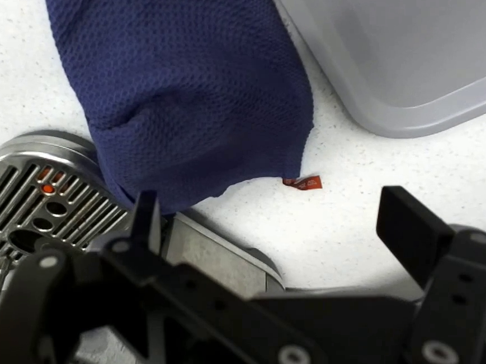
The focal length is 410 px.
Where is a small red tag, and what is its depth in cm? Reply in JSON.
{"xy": [306, 182], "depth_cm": 37.5}
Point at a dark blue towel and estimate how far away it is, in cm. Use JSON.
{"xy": [183, 85], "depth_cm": 25.5}
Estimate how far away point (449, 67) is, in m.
0.290
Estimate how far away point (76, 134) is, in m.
0.371
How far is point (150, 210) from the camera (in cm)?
13.9
